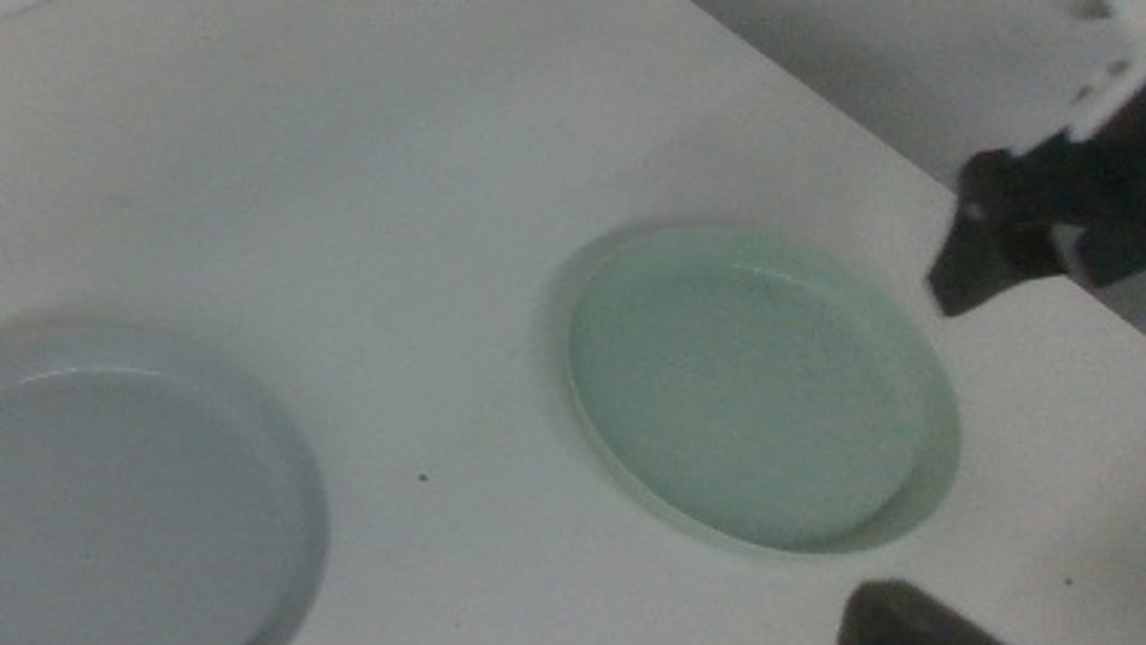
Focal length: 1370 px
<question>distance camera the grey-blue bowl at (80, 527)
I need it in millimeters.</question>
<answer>Approximately 553 millimeters</answer>
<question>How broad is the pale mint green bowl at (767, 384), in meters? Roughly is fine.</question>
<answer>Approximately 0.19 meters</answer>
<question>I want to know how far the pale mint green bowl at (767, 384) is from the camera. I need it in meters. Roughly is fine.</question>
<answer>Approximately 0.65 meters</answer>
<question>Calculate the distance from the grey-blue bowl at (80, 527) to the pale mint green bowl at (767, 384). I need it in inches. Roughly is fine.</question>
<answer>Approximately 13 inches</answer>
